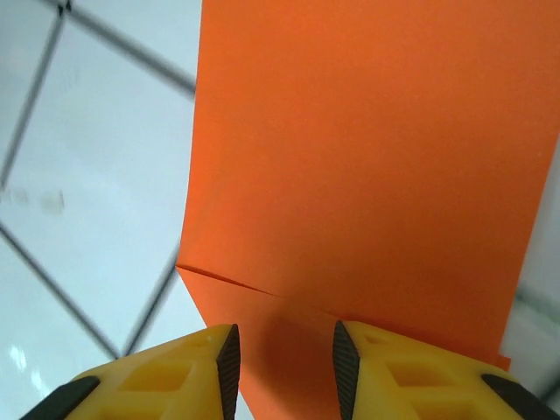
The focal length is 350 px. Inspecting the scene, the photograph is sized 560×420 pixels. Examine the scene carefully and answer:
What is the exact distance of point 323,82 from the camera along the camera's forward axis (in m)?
0.095

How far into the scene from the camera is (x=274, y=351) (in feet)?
0.342

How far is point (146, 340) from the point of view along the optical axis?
0.124 metres

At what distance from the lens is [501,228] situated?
79 millimetres

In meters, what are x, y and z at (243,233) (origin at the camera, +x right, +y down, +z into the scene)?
(-0.011, 0.006, 0.106)

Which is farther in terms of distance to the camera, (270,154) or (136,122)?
(136,122)

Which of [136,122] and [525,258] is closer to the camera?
[525,258]

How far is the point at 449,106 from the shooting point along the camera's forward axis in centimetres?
8.3

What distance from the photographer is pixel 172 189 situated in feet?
0.386

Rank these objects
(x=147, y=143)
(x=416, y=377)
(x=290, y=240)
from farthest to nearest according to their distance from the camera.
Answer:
(x=147, y=143) > (x=290, y=240) > (x=416, y=377)

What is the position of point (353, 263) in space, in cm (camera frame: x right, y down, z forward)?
(2.0, 1.3, 9.3)

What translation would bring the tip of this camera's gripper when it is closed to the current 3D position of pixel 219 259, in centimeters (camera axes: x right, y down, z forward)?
(-2.1, -2.0, 1.7)

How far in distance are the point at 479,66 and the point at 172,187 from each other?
0.095 metres

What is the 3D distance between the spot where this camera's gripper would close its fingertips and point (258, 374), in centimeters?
2.2

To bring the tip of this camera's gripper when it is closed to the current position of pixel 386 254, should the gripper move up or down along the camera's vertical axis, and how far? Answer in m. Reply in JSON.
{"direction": "up", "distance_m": 0.024}

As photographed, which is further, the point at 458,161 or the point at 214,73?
the point at 214,73

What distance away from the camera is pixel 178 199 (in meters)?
0.117

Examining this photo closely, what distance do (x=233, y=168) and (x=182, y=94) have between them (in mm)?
32

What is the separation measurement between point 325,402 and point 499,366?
0.150 feet

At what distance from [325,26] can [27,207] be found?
14.4 cm

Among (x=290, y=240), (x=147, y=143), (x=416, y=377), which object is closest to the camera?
(x=416, y=377)

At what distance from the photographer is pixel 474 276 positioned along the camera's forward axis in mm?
82

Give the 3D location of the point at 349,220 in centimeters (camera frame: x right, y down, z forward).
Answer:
(1.9, 0.2, 9.3)

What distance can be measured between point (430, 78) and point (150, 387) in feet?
0.314

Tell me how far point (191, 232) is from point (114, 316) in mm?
49

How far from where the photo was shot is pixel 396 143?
0.088m

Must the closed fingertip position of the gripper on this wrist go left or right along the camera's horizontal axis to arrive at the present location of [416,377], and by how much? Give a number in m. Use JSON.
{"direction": "right", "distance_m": 0.027}
